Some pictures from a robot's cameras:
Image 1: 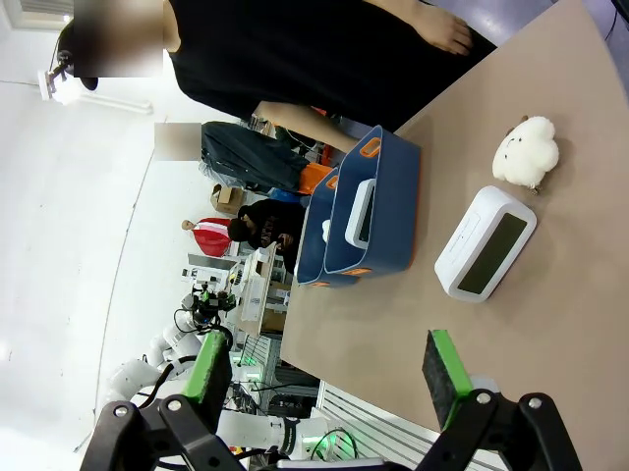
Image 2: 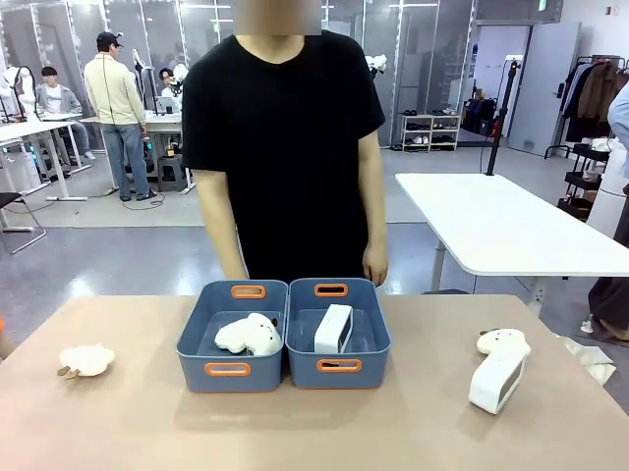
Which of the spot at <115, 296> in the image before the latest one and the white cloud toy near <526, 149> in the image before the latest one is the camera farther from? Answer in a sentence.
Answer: Of the spot at <115, 296> in the image before the latest one and the white cloud toy near <526, 149> in the image before the latest one, the more distant from the viewpoint is the spot at <115, 296> in the image before the latest one.
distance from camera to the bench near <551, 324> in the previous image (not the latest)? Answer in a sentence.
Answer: The estimated depth of the bench near <551, 324> in the previous image (not the latest) from the camera is 1.0 ft.
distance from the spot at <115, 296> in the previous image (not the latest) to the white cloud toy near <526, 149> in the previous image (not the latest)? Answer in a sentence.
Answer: The direct distance between the spot at <115, 296> in the previous image (not the latest) and the white cloud toy near <526, 149> in the previous image (not the latest) works out to 16.3 ft.
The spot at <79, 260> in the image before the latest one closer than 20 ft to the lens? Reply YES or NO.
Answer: YES
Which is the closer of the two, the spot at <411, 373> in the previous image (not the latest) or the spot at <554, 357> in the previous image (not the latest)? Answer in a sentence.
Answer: Of the spot at <411, 373> in the previous image (not the latest) and the spot at <554, 357> in the previous image (not the latest), nearest the camera position is the spot at <554, 357> in the previous image (not the latest).
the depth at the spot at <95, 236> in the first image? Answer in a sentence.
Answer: The z-distance from the camera to the spot at <95, 236> in the first image is 13.9 ft.
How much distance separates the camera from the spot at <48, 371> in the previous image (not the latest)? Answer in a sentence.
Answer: The photo places the spot at <48, 371> in the previous image (not the latest) at a depth of 11.8 ft.
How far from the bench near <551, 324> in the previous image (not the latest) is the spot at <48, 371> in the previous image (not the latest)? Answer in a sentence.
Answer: Measured in 3D, the distance from the spot at <48, 371> in the previous image (not the latest) to the bench near <551, 324> in the previous image (not the latest) is 17.6 ft.
